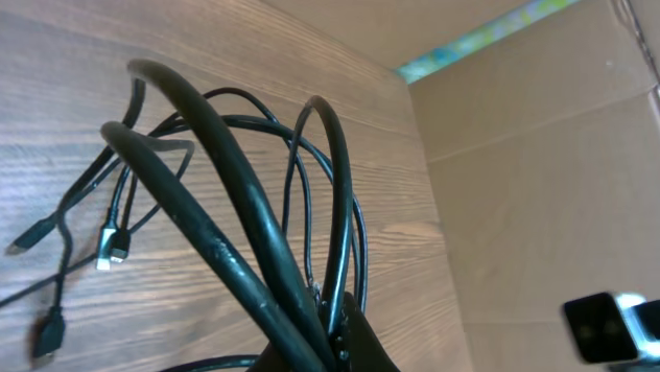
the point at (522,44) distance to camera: 0.690 m
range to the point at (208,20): 0.442 m
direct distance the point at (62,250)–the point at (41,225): 0.025 m
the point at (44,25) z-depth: 0.302 m
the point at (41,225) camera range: 0.264 m
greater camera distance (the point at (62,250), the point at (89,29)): the point at (89,29)
